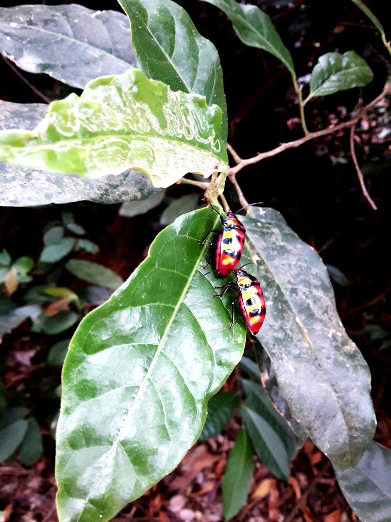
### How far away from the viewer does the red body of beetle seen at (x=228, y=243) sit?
3 in

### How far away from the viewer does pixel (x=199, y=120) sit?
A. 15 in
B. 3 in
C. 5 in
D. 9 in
B

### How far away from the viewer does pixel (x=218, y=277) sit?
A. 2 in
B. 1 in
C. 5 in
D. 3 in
D

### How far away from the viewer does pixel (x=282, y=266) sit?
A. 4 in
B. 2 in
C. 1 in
A

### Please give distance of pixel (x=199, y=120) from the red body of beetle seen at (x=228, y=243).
1 in

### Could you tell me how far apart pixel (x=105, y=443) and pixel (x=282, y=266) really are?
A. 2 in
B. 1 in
A

